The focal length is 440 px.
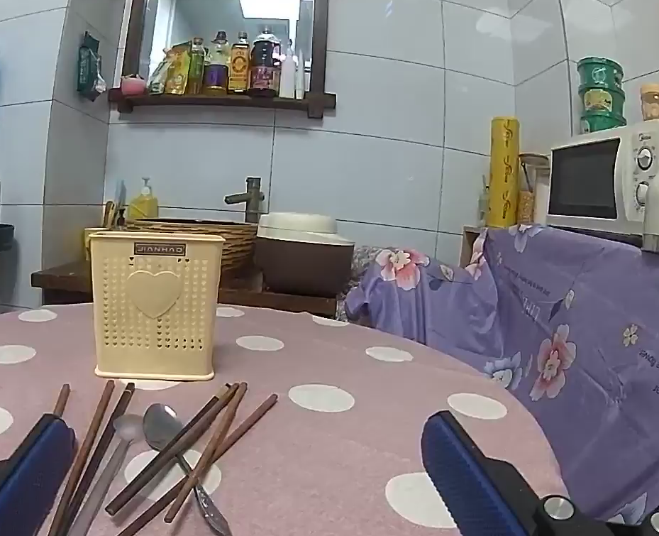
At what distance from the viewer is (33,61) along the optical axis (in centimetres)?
91.9

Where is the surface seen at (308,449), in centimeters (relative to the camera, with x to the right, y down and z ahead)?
(-1.3, 14.6, 33.1)

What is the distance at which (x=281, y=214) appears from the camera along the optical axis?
975 millimetres

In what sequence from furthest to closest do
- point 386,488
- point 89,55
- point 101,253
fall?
point 89,55
point 101,253
point 386,488

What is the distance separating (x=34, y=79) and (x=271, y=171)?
0.809 metres

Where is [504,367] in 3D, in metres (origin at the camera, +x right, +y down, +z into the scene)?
(0.444, 0.237, 1.013)

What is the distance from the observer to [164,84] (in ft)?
4.154

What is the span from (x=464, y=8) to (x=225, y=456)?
1.700m

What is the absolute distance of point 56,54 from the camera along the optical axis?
92.7 cm

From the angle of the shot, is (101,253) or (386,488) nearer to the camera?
(386,488)

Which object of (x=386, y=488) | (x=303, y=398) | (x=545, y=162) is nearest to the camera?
(x=386, y=488)

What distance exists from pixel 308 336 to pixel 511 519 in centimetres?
60.8

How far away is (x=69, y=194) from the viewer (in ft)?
3.670

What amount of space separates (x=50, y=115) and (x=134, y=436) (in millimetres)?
1036

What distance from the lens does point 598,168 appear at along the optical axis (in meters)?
0.891

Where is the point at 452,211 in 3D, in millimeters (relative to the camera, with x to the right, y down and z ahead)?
(438, -198, 1497)

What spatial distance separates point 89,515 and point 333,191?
1.321m

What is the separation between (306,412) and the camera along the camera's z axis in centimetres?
40.3

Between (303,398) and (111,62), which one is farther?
(111,62)

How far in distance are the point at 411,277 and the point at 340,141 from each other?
63.3 centimetres

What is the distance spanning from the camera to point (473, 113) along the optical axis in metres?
1.461

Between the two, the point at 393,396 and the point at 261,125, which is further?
the point at 261,125

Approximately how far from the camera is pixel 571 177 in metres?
1.013
